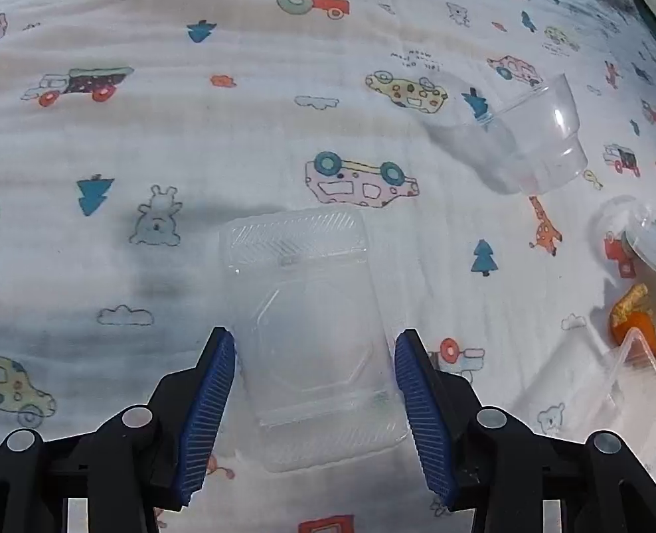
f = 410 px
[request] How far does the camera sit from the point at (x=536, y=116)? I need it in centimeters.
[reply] Approximately 16.6 cm
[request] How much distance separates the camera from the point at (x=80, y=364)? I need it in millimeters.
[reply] Approximately 127 mm
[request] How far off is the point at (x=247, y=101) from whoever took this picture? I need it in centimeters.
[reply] Approximately 18.0 cm
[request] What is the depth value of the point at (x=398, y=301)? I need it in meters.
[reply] Approximately 0.170 m
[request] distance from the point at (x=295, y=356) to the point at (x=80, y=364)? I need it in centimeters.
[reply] Approximately 8.0 cm
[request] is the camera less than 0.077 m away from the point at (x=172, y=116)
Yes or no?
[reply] No
